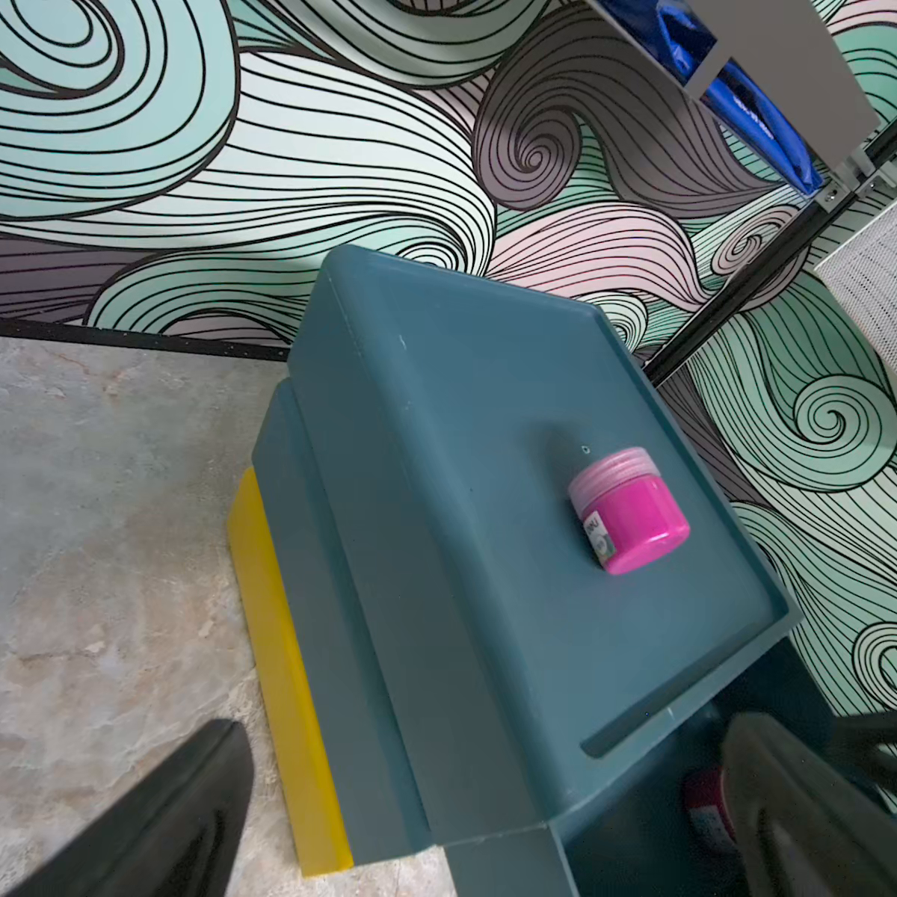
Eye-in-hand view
Could you tell me the side and height adjustment to line the gripper up with the yellow strip? [mm]
Answer:
Roughly 82 mm to the left and 190 mm down.
Identify whether the pink can at pixel (623, 502) is left or right of the gripper in the image.
Answer:
From what I can see, right.
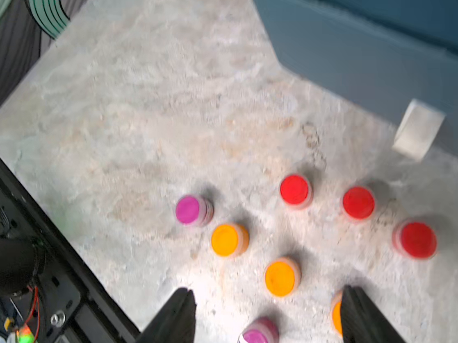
Could you tell me the side and height adjustment to line the gripper up with the magenta can at pixel (258, 340)? [mm]
Answer:
Roughly 5 mm to the left and 171 mm down.
